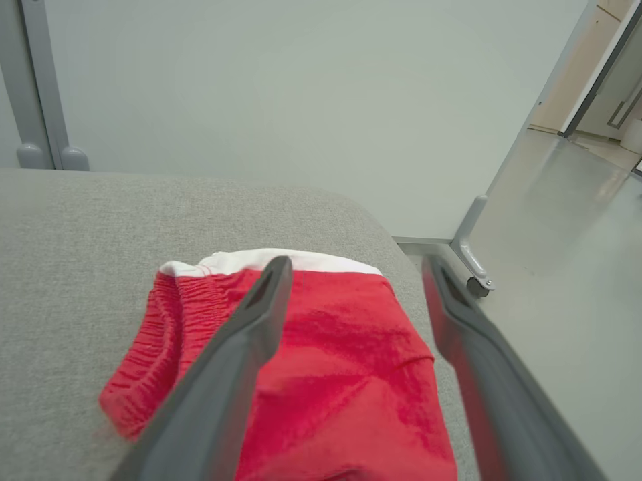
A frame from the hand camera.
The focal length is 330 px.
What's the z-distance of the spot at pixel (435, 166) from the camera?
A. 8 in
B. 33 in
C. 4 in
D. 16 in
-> B. 33 in
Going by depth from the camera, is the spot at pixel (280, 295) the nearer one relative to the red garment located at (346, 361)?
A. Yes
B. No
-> A. Yes
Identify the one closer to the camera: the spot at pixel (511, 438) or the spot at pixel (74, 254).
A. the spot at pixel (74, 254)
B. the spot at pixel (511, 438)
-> B. the spot at pixel (511, 438)
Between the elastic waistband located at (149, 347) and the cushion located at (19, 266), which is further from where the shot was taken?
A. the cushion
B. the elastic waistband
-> A. the cushion
